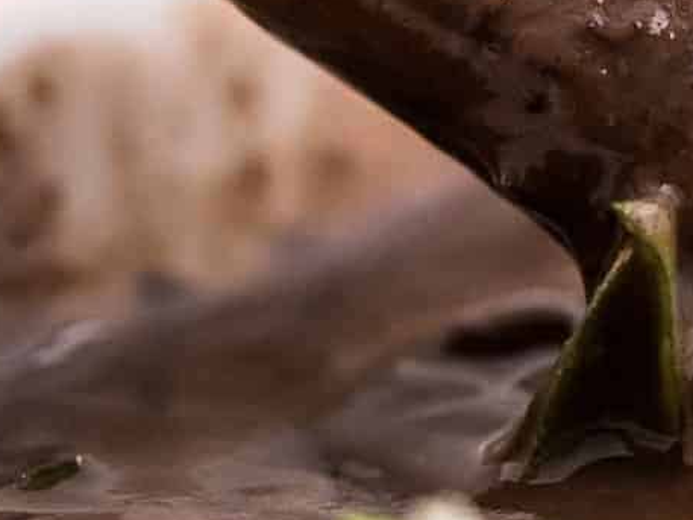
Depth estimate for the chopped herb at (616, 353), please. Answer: It's about 0.278 meters away.
